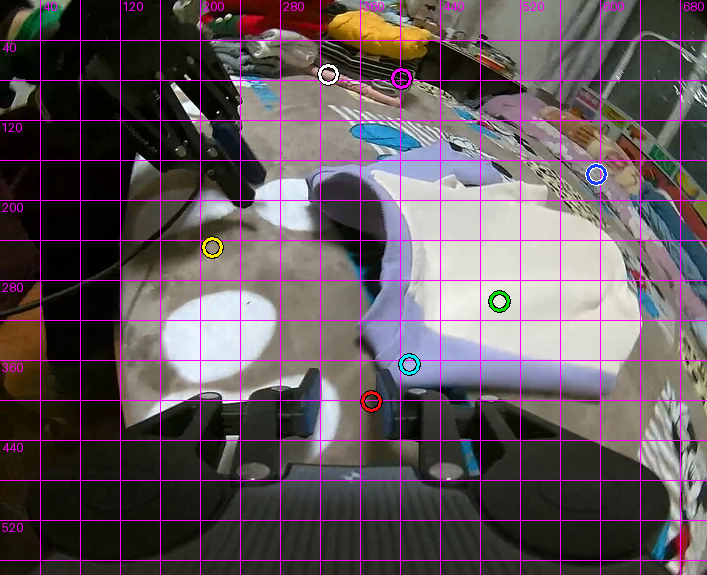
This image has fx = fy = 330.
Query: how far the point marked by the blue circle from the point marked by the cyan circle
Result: Going straight from the point marked by the blue circle to the point marked by the cyan circle covers 132.2 cm.
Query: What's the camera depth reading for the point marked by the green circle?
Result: From the lens, the point marked by the green circle is about 21.8 cm away.
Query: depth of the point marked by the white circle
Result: Seen from the camera, the point marked by the white circle lies at a depth of 55.6 cm.
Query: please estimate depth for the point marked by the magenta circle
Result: The distance between the lens and the point marked by the magenta circle is 54.1 cm.
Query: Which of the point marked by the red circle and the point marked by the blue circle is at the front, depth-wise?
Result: From the camera's viewpoint, the closer of the point marked by the red circle and the point marked by the blue circle is the point marked by the red circle.
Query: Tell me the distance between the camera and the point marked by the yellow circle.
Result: The camera sees the point marked by the yellow circle at a depth of 20.7 cm.
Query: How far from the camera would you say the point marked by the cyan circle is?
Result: The depth of the point marked by the cyan circle is 17.5 cm.
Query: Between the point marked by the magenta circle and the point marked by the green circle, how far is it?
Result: distance from the point marked by the green circle to the point marked by the magenta circle is roughly 54.3 cm
